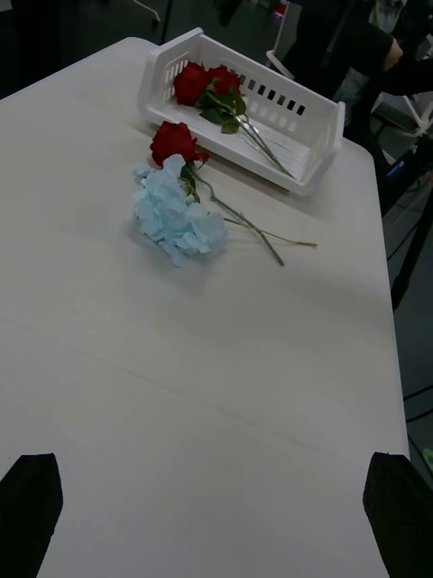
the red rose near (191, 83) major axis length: 0.08 m
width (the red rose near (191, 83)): 0.06 m
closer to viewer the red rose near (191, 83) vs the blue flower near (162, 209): the blue flower
